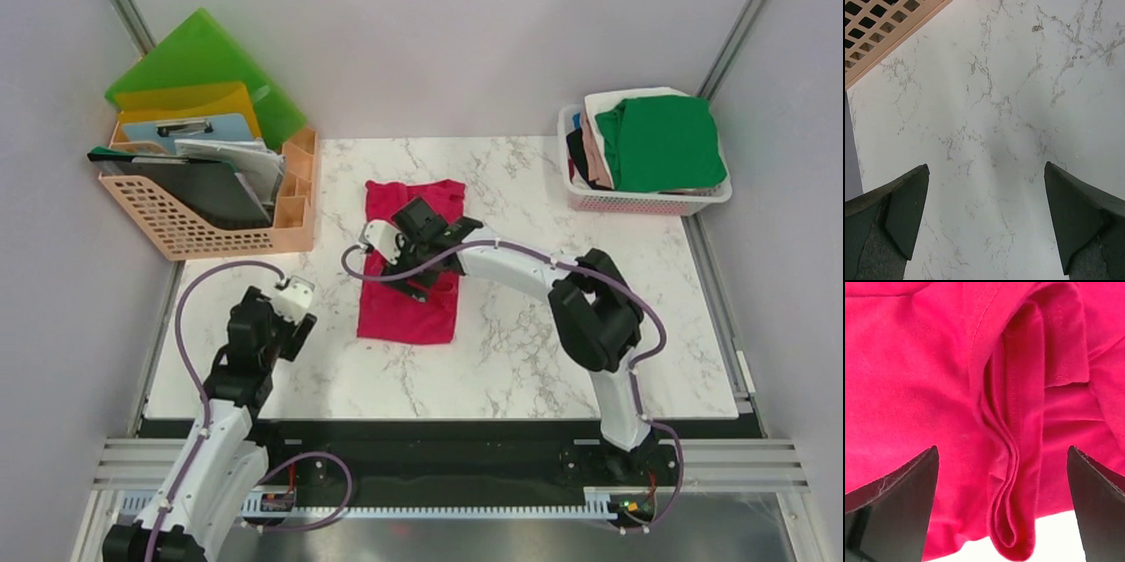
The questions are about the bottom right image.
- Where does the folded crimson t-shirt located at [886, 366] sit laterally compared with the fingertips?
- left: 61mm
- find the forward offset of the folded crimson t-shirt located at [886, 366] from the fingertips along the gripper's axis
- 35mm
